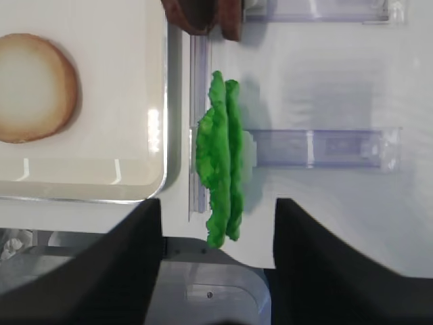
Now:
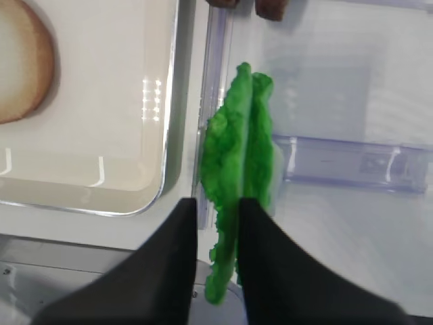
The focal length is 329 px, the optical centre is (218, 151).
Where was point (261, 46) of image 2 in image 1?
[235, 61]
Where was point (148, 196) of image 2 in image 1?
[155, 187]
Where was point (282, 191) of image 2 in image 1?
[264, 176]
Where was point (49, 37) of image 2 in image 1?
[73, 69]
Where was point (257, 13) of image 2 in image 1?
[223, 37]
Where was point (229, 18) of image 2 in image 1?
[208, 42]
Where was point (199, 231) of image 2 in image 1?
[199, 214]
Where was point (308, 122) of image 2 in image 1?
[279, 117]
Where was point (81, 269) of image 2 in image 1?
hidden
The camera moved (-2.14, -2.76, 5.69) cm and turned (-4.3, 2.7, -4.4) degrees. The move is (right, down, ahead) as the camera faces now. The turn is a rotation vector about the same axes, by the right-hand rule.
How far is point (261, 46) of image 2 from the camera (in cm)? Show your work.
Match in image 1: (235, 61)
Lens distortion: small
Without the rotation = (235, 61) rotated by (4.3, -2.7, 4.4) degrees = (228, 35)
Parallax in x = 228 − 261 = -33 px
Pixels from centre = 228 − 218 = 10 px
Depth = (focal length × move right − pixels from centre × move ahead) / parallax = (329 × (-2.14) − 10 × 5.69) / (-33) = (-704.06 − 56.9) / (-33) = -760.96 / (-33) = 23.1 cm
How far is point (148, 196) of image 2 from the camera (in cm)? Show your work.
Match in image 1: (155, 187)
Lens distortion: small
Without the rotation = (155, 187) rotated by (4.3, -2.7, 4.4) degrees = (137, 157)
Parallax in y = 157 − 196 = -39 px
Pixels from centre = 157 − 151 = 6 px
Depth = (focal length × move down − pixels from centre × move ahead) / parallax = (329 × (-2.76) − 6 × 5.69) / (-39) = (-908.04 − 34.14) / (-39) = -942.18 / (-39) = 24.2 cm
